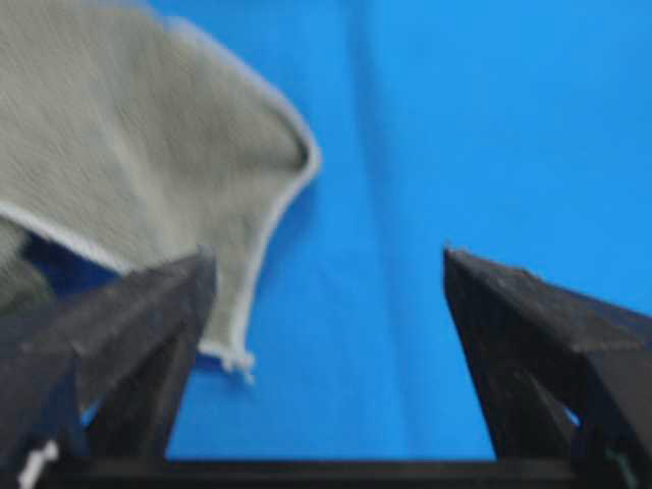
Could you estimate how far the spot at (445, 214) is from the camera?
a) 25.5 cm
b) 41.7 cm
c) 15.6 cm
a)

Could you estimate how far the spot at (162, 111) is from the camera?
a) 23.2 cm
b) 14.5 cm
a)

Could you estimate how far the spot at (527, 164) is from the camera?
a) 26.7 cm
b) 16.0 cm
a)

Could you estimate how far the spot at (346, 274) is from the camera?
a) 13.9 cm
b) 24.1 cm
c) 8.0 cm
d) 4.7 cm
b)

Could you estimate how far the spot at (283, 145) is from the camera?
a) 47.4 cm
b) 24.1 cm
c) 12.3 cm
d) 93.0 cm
b)

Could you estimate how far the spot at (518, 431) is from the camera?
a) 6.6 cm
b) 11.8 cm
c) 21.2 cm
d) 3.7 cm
b)

